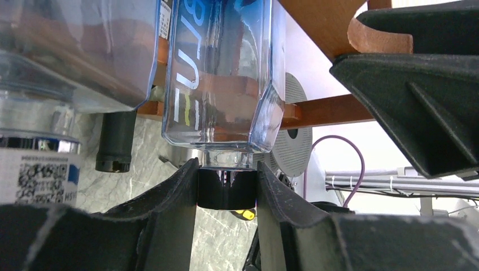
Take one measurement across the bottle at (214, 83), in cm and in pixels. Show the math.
Physical size ~ 6.3 cm
Edges: (166, 82), (284, 85)
Apparent size = sqrt((284 - 166)**2 + (85 - 82)**2) = 118 px
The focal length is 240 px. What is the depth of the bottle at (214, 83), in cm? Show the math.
Distance = focal length * physical size / apparent size = 240 * 6.3 / 118 = 12.8 cm
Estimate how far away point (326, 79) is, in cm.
54.6
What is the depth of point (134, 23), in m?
0.081
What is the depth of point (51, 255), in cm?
3.3
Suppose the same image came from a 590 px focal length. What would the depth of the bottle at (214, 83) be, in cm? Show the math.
Distance = focal length * physical size / apparent size = 590 * 6.3 / 118 = 31.5 cm
